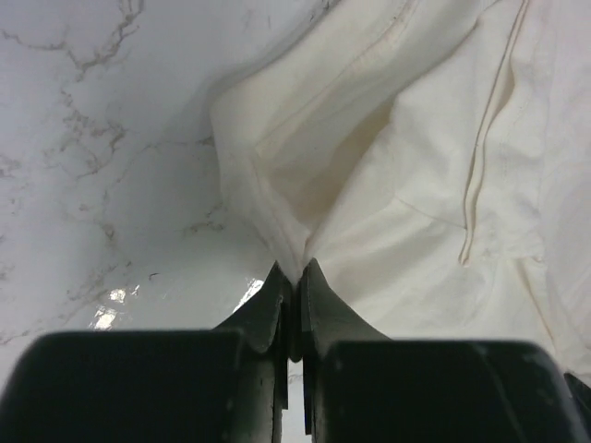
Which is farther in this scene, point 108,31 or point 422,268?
point 422,268

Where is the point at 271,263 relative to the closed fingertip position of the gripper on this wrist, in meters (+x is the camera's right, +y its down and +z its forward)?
(-0.012, 0.000, 0.018)

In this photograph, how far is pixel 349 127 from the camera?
16.2 centimetres

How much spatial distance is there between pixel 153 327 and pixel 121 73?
0.316ft

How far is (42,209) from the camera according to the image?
11.2cm

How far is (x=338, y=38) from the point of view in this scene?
5.65 inches

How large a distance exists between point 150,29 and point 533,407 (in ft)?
0.421

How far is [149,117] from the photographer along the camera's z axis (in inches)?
4.70

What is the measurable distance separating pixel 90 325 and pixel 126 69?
0.092 meters

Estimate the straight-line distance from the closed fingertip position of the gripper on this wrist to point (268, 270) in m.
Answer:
0.023

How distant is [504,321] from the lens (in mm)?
307

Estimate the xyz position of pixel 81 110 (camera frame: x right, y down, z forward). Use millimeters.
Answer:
(-66, -34, 109)

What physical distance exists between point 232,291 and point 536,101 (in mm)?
210

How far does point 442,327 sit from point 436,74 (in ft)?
0.557

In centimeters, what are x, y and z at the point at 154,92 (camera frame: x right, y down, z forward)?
(-4.8, -4.3, 11.7)

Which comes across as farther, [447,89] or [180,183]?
[447,89]

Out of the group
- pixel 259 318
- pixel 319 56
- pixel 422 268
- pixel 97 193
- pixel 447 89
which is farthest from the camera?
pixel 422 268

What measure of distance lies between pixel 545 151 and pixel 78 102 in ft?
0.908

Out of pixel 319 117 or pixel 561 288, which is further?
pixel 561 288

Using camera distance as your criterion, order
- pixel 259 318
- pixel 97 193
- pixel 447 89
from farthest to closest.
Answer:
pixel 447 89 → pixel 97 193 → pixel 259 318

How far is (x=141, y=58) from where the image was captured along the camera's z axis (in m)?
0.112

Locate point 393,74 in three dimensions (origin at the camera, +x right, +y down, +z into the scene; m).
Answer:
(0.042, -0.067, 0.163)

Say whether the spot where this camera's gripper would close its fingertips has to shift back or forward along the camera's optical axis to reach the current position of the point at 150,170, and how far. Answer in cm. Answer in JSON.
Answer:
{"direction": "back", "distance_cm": 2.4}

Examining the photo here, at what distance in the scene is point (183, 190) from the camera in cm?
13.4

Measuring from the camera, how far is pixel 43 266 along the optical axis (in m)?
0.118

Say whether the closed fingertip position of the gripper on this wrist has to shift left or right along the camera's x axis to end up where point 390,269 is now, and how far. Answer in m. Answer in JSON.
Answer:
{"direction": "right", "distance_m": 0.052}

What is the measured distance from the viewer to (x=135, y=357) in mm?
34
